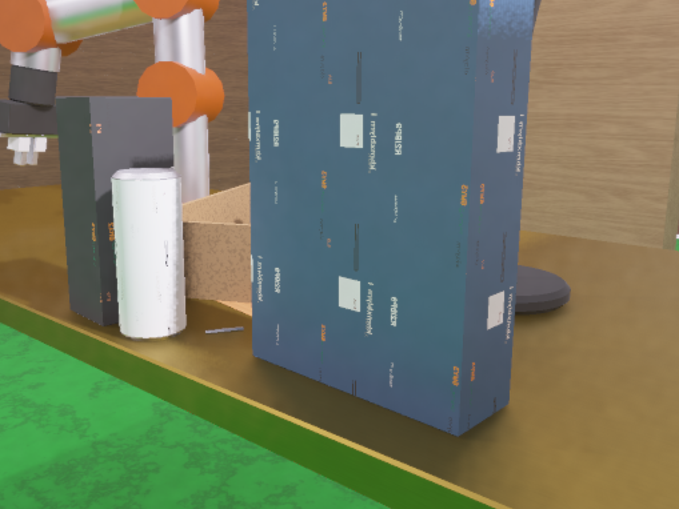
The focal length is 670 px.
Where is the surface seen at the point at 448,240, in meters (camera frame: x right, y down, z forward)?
(0.060, -0.008, 0.369)

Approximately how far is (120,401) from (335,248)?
1.779m

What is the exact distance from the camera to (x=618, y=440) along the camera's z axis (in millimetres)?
388

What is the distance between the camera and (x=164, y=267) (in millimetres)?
518

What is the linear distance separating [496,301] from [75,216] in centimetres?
36.9

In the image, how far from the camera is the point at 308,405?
424 millimetres

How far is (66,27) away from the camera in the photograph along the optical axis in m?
1.011

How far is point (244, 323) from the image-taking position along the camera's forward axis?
578mm

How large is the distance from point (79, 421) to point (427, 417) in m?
1.727

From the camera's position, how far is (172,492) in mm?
1560

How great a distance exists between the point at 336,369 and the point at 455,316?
105 millimetres

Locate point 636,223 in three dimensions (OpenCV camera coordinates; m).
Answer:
(0.912, -0.097, 2.076)

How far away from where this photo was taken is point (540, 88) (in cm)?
218.9

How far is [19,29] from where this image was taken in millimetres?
1006
